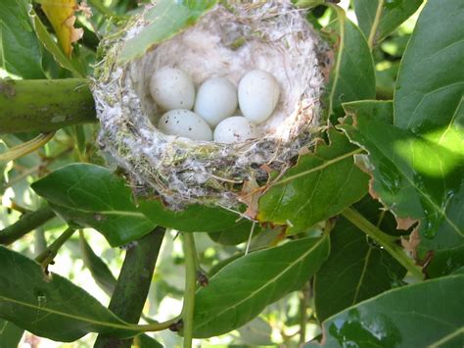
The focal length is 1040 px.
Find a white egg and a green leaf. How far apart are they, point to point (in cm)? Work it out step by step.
White egg: at (185, 125), depth ≈ 33.7 cm
Green leaf: at (255, 284), depth ≈ 26.8 cm
Offset in the image plane ≈ 4.9 cm
Depth offset = 33.7 − 26.8 = 6.9 cm
Straight-line distance = √(offset in the image plane² + depth offset²) = √(4.9² + 6.9²) = 8.5 cm
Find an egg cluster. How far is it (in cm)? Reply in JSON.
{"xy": [213, 105], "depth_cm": 35.5}
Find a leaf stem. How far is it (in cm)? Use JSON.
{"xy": [383, 240], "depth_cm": 26.5}
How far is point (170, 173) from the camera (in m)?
0.286
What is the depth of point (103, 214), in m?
0.283
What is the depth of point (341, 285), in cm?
29.2
